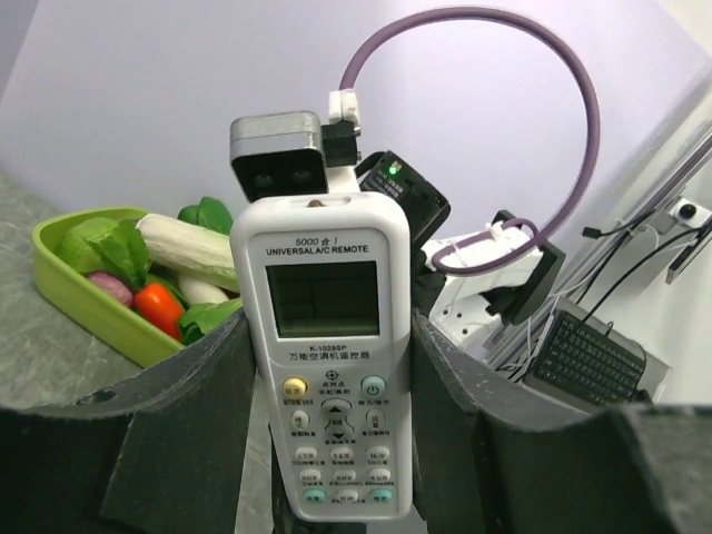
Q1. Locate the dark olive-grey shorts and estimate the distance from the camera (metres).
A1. no dark olive-grey shorts visible

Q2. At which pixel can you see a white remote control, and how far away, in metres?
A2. column 325, row 367, 0.133 m

